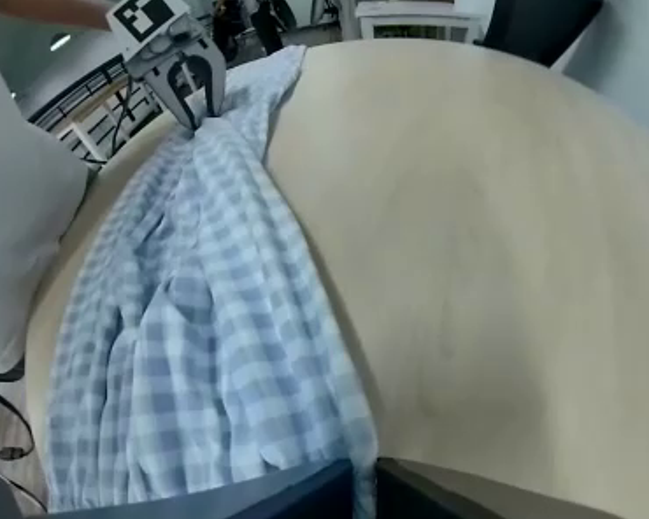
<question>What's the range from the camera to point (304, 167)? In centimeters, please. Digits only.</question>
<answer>25.4</answer>
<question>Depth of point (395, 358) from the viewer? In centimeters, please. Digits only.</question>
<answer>13.0</answer>
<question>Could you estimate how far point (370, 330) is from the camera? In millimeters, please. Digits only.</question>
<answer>142</answer>
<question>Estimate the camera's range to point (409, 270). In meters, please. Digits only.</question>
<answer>0.162</answer>
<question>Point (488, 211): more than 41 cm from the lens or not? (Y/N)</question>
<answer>N</answer>
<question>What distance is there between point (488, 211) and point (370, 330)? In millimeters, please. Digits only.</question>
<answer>130</answer>
